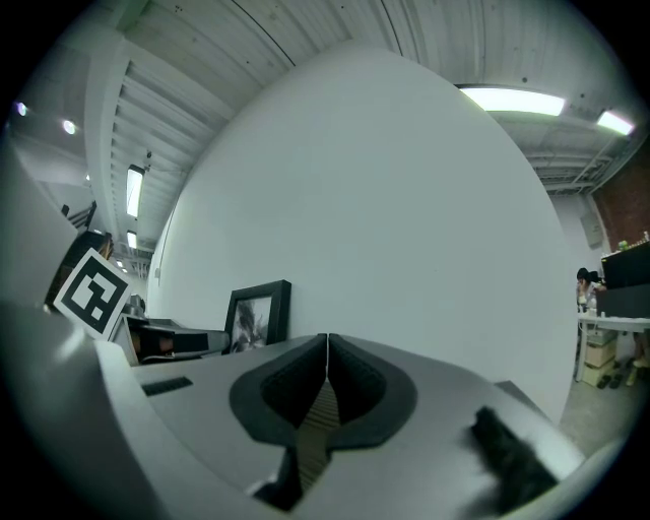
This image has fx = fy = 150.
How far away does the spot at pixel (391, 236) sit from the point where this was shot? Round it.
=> Approx. 13 centimeters.
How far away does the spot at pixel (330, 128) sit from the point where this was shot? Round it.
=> Approx. 21 centimeters.
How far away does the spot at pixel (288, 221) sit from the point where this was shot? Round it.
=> Approx. 20 centimeters.
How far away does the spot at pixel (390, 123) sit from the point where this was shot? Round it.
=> Approx. 16 centimeters.
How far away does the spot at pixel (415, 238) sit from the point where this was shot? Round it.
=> Approx. 12 centimeters.
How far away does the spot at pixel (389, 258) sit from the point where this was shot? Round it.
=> Approx. 13 centimeters.
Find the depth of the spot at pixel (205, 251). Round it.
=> Approx. 32 centimeters.
